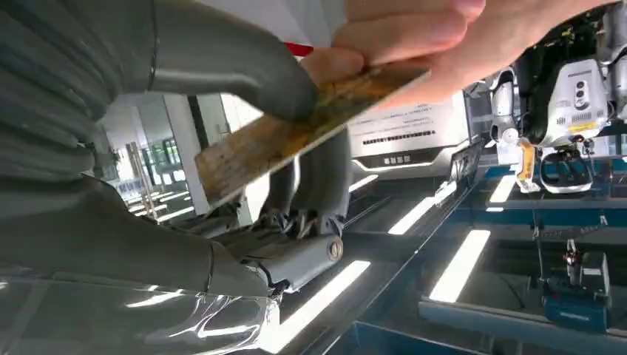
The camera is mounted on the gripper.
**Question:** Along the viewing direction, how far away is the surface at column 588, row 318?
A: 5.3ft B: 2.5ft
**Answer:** A: 5.3ft

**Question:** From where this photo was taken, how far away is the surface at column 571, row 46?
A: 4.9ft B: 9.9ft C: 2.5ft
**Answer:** A: 4.9ft

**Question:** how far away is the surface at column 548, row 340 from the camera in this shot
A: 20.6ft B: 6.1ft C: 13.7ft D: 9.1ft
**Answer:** B: 6.1ft

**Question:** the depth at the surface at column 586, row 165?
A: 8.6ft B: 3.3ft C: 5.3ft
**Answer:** C: 5.3ft

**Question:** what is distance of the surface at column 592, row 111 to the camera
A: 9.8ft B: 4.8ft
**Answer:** B: 4.8ft

